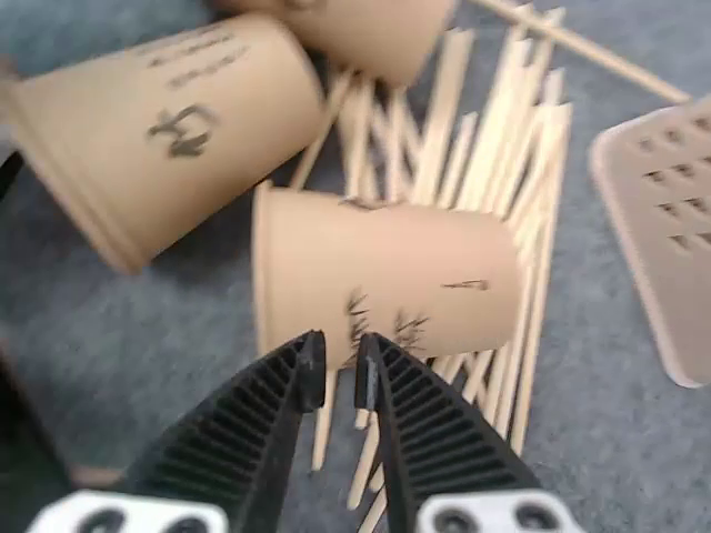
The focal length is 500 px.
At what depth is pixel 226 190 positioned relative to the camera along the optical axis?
0.588 feet

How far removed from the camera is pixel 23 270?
0.201 m

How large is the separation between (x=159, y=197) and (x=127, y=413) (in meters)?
0.102

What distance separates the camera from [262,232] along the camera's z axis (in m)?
0.156

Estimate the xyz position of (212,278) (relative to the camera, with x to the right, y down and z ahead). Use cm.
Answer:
(-6.7, 0.5, 21.8)

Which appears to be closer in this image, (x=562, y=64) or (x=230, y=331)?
(x=230, y=331)

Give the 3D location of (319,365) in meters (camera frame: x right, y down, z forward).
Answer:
(-0.011, 0.024, 0.121)

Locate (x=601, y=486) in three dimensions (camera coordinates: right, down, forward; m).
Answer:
(0.119, 0.112, 0.256)

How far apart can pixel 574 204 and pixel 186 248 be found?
0.191 m

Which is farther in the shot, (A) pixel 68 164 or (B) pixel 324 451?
(B) pixel 324 451

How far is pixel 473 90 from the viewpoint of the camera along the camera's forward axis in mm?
248

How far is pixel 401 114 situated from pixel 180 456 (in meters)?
0.185

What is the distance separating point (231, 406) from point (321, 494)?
0.147 meters

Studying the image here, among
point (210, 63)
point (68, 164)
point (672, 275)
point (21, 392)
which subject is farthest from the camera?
point (672, 275)

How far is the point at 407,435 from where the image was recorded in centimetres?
9.3

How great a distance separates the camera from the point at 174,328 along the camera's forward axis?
0.214 metres

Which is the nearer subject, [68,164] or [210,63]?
[68,164]

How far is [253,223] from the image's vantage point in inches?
8.74

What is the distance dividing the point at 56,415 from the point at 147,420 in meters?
0.035

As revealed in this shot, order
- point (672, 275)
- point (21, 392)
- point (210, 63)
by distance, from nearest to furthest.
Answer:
point (210, 63) < point (21, 392) < point (672, 275)

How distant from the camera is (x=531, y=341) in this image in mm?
244

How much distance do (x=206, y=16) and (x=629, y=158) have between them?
205 mm

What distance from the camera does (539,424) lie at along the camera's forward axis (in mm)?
249
